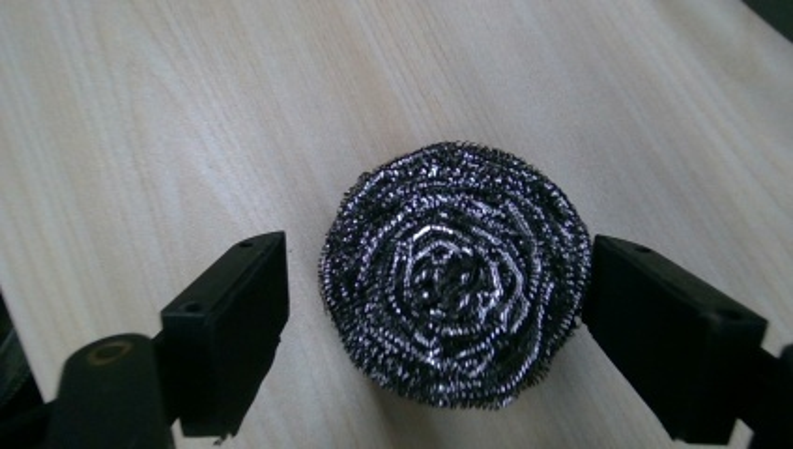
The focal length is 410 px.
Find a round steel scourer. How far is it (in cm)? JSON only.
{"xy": [459, 247], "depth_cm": 8.5}
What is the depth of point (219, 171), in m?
0.127
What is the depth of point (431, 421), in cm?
11.9
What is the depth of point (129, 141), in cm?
13.0
